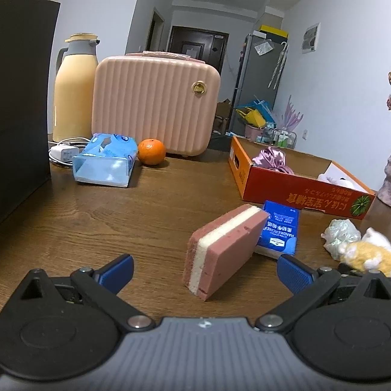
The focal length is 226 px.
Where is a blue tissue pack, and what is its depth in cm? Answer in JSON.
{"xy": [281, 228], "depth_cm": 28.7}
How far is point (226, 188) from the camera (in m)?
0.454
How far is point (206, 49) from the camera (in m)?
3.892
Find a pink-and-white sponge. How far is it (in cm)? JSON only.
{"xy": [222, 252], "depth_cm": 18.5}
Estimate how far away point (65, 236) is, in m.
0.245
